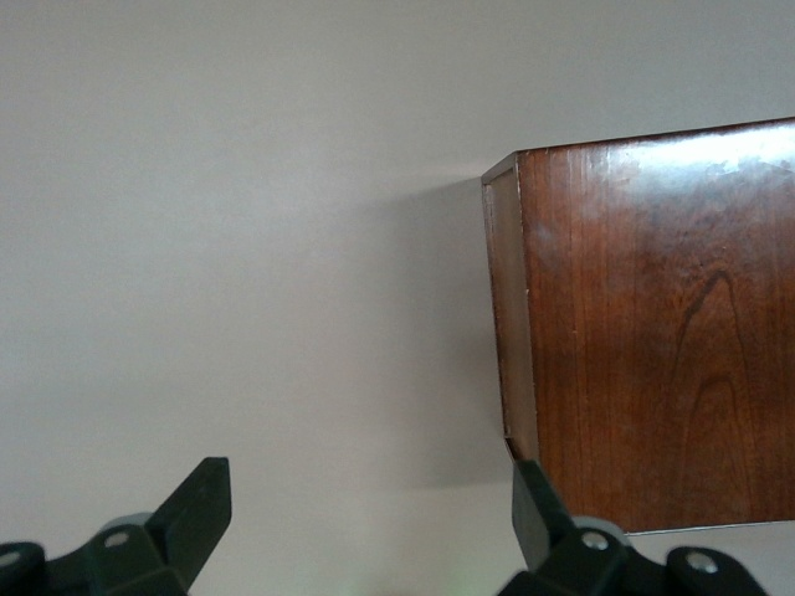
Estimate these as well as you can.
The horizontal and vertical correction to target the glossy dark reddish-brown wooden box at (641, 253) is 0.205 meters right and 0.082 meters up.
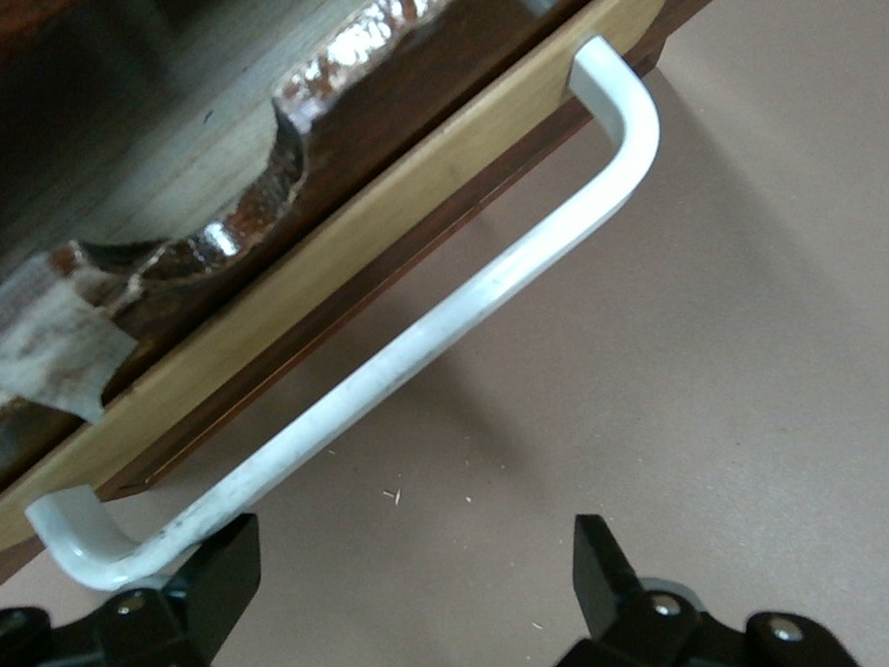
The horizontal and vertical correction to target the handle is 0.084 meters left and 0.016 meters up.
